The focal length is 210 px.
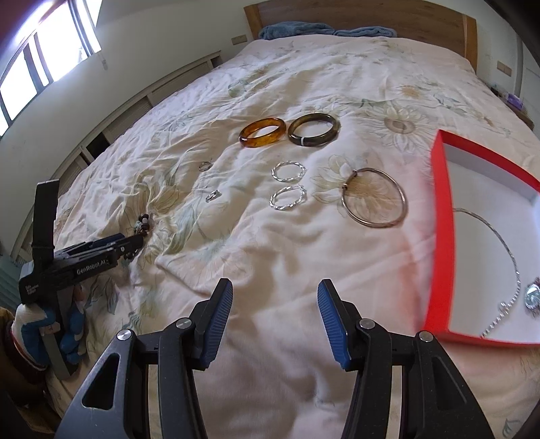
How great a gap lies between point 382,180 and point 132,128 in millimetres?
916

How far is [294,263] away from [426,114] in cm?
33.9

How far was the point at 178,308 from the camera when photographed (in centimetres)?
16.5

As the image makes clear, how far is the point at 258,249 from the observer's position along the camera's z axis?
0.600ft

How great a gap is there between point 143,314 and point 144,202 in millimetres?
167

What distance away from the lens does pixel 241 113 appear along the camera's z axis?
12.68 inches

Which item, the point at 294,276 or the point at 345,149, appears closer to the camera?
the point at 294,276

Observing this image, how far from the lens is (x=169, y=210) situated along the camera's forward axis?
255mm

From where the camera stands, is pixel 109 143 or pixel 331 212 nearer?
pixel 331 212

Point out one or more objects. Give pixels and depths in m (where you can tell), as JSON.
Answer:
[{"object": "amber bangle", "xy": [266, 137]}, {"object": "bracelet", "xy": [143, 222]}, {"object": "thin metal bangle", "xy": [403, 202]}, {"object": "dark bangle", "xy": [321, 138]}, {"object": "red box", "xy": [438, 202], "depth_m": 0.142}, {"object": "silver necklace", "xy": [517, 283]}]

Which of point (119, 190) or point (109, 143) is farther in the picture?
point (109, 143)

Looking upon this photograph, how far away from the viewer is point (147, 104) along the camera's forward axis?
3.859ft

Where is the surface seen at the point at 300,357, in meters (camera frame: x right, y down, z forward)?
(0.018, 0.090, 0.128)

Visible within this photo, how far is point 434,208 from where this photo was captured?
16.3 centimetres

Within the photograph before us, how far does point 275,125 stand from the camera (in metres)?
0.302

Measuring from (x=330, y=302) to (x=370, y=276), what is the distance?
7.2cm

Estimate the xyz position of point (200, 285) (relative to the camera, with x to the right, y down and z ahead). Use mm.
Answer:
(-67, 49, 174)

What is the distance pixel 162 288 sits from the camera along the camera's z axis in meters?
0.187
